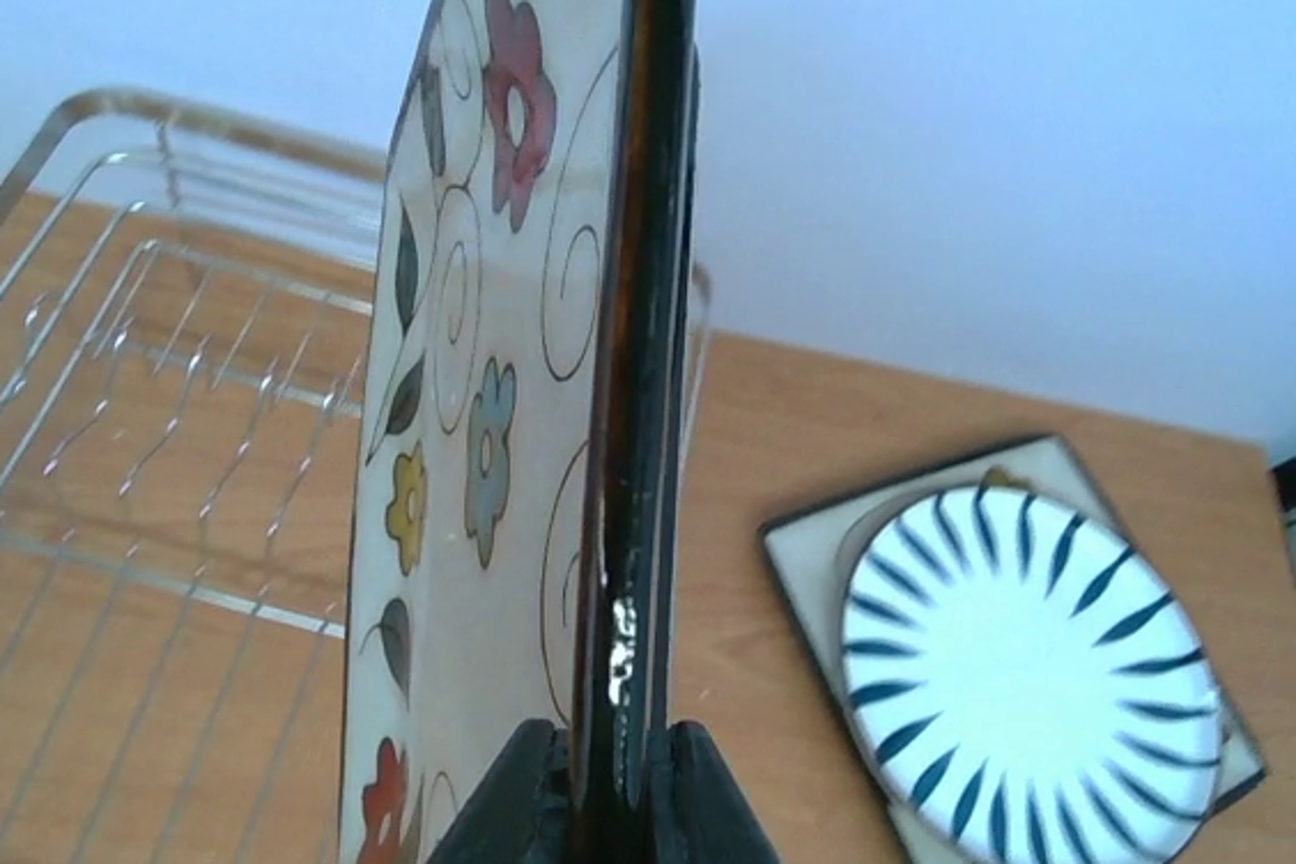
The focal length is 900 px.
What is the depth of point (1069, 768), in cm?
43.7
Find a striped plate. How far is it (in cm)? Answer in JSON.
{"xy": [1030, 683], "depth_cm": 45.5}
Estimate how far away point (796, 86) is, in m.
0.380
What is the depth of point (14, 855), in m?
0.364
